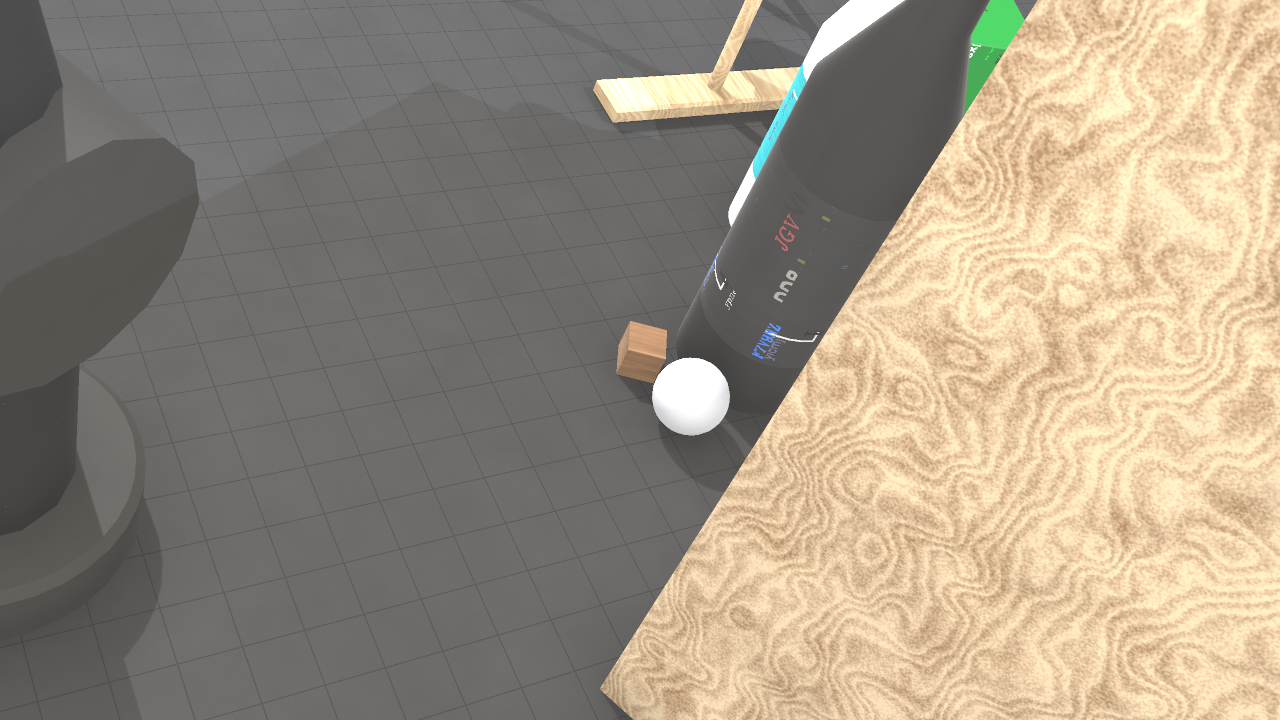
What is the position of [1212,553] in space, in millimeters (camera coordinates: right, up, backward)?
(162, -55, -400)

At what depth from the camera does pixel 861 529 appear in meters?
0.48

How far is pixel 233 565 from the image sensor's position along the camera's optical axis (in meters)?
0.61

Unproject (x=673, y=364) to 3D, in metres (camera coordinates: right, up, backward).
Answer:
(0.017, -0.002, -0.718)

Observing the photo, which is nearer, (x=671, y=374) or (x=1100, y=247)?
(x=1100, y=247)

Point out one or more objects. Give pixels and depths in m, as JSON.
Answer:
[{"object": "block", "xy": [641, 352], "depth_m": 0.732}]

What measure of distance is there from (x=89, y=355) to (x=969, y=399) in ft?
0.95

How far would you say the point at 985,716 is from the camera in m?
0.49

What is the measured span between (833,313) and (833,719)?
0.759ft

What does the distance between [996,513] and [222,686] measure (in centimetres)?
32.0

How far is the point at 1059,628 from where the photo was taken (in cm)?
44.8

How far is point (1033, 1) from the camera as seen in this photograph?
3.761ft

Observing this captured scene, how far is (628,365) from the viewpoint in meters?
0.74

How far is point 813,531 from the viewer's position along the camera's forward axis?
0.49 metres

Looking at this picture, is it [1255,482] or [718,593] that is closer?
[1255,482]

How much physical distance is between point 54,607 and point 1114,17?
1.450 ft

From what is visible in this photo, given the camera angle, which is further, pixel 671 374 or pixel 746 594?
pixel 671 374

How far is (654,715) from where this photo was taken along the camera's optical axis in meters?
0.61
